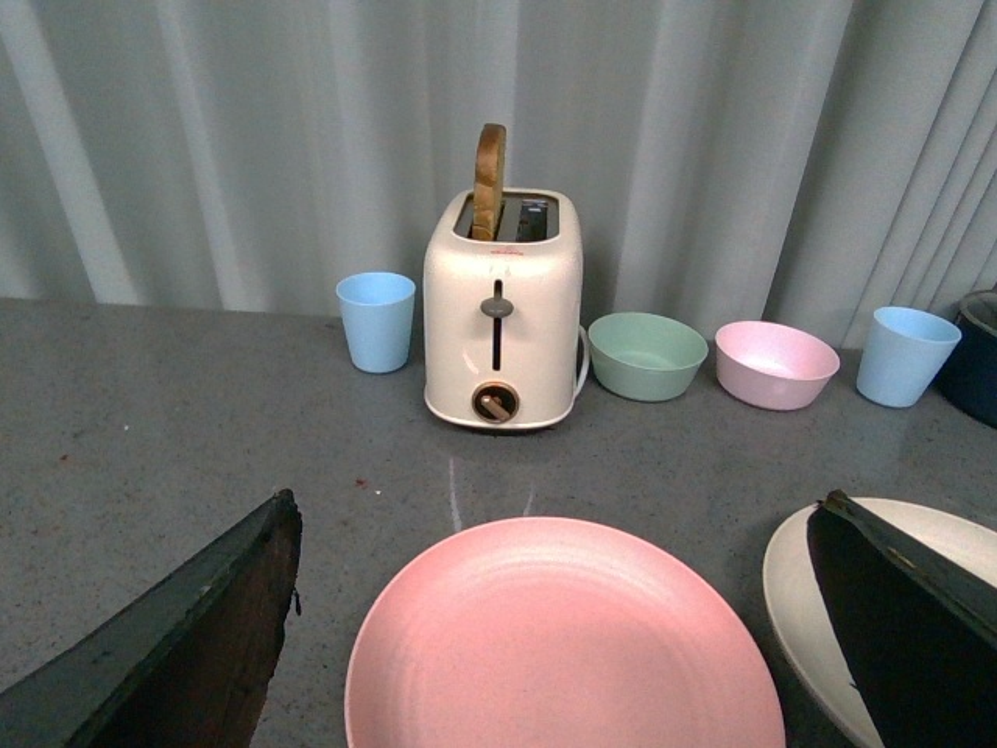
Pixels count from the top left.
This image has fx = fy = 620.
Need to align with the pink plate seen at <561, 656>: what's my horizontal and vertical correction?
That's 29 millimetres to the right and 256 millimetres down.
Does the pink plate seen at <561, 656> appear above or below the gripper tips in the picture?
The pink plate seen at <561, 656> appears below the gripper tips in the picture.
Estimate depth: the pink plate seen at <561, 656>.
Looks like 369 millimetres.
